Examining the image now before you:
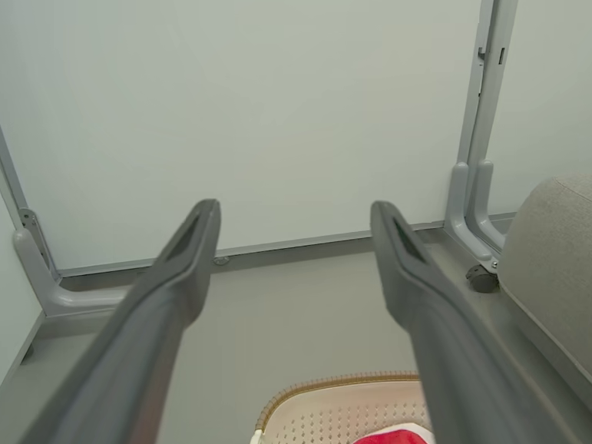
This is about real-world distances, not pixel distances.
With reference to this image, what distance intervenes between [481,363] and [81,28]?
2.509ft

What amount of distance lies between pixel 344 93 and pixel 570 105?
57.0cm

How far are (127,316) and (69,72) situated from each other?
0.739m

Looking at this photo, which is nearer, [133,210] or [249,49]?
[249,49]

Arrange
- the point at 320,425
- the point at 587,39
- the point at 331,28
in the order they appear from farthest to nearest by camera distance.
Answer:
the point at 587,39 → the point at 331,28 → the point at 320,425

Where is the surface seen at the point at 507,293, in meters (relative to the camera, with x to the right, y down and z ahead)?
(0.381, 0.128, 0.697)

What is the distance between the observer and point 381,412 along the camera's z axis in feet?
1.739

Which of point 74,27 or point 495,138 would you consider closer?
point 74,27

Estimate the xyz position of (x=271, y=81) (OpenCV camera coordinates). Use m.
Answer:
(-0.048, -0.278, 0.724)

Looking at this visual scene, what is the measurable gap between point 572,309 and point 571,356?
0.238 ft

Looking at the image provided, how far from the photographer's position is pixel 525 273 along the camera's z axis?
25.26 inches

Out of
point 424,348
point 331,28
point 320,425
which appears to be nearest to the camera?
point 424,348

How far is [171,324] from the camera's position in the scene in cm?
7.4

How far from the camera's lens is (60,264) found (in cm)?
82.0

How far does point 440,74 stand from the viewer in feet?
2.599

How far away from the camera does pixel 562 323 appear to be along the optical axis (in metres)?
0.573

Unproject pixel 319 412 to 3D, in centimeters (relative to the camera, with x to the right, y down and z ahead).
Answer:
(3.0, 25.2, 51.5)

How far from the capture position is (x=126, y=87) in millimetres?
673

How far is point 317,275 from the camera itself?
93.3 centimetres

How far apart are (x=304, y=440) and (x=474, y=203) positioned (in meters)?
0.701

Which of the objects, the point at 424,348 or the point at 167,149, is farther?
the point at 167,149

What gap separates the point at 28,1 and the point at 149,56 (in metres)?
0.207

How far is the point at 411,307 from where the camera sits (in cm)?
8.5
